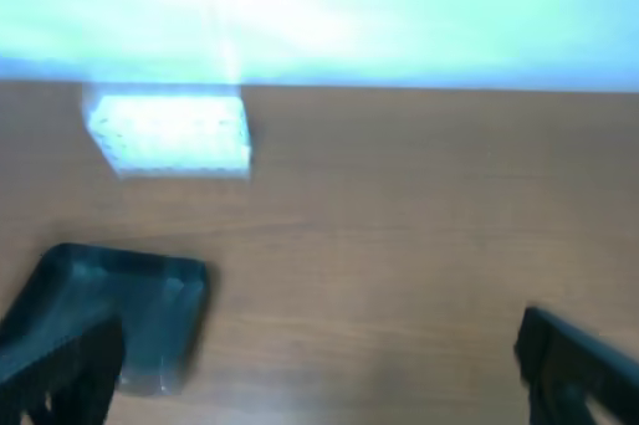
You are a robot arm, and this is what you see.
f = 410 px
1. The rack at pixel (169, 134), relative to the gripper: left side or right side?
left
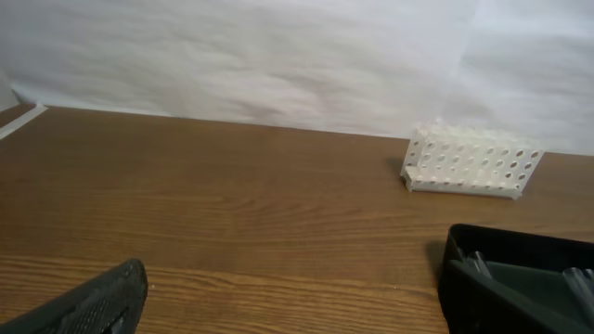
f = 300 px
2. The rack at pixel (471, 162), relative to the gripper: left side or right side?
right
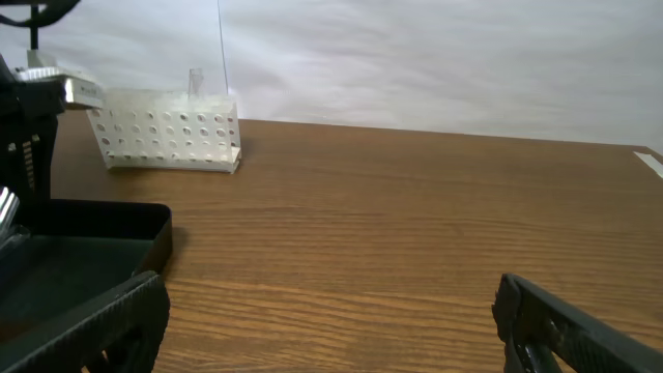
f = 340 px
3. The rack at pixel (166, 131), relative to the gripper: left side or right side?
left
